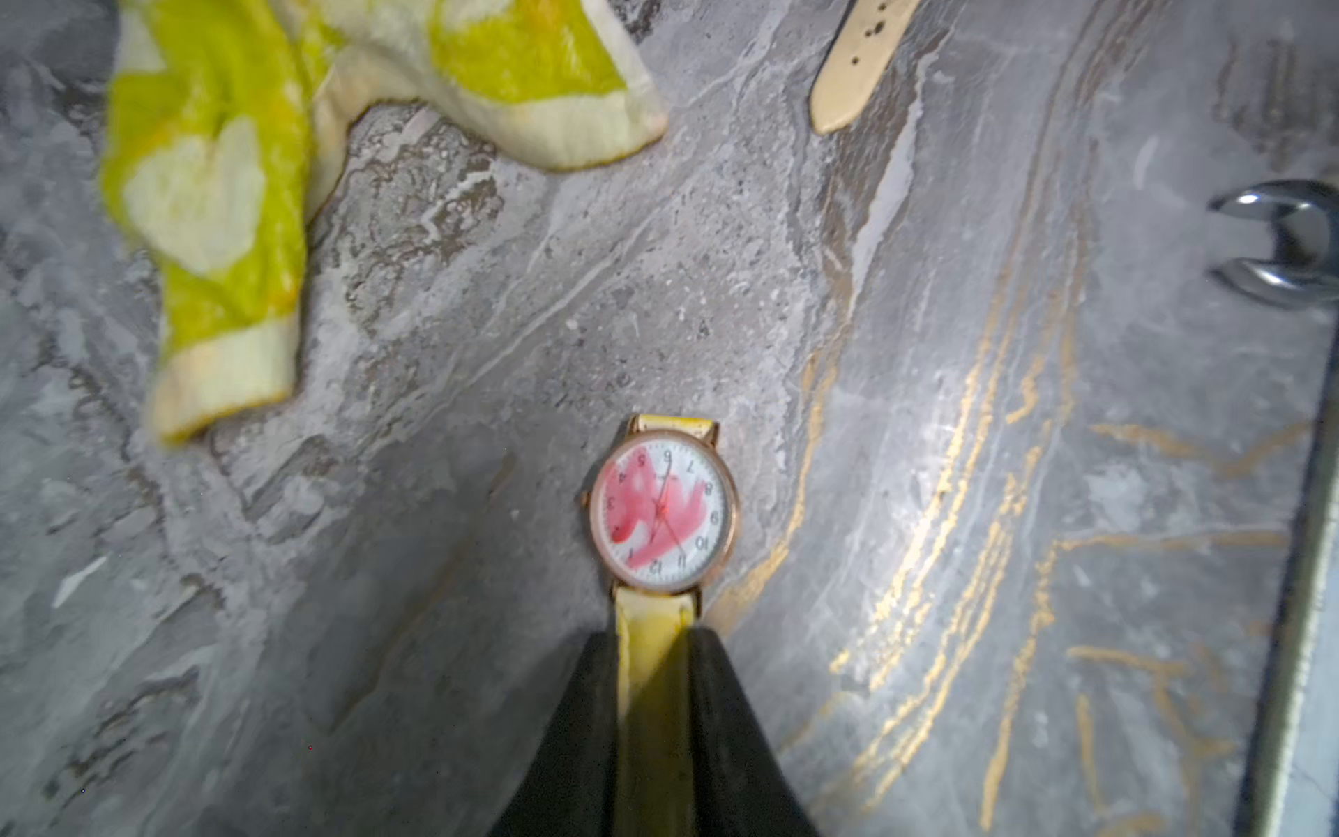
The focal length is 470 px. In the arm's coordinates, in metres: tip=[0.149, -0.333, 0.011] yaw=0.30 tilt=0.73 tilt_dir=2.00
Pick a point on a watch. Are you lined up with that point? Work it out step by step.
Watch: at (662, 506)
Where the gripper would land if it went straight down: (660, 660)
Gap right in the image ~ 0.001 m
Gap up in the image ~ 0.028 m
Image right, in the arm's axes = (cos(yaw), sin(yaw)) = (cos(0.30), sin(0.30)) = (0.955, 0.296)
Image up, in the arm's axes = (-sin(yaw), cos(yaw)) = (-0.296, 0.955)
Move = gap right * image right + gap up * image up = 0.001 * (0.955, 0.296) + 0.028 * (-0.296, 0.955) = (-0.007, 0.027) m
New position = tip + move = (0.149, -0.333) + (-0.007, 0.027) = (0.142, -0.306) m
Distance to move = sqrt((-0.007)**2 + 0.027**2) = 0.028 m
Lined up (within 0.02 m)? 0.028 >= 0.02, so no
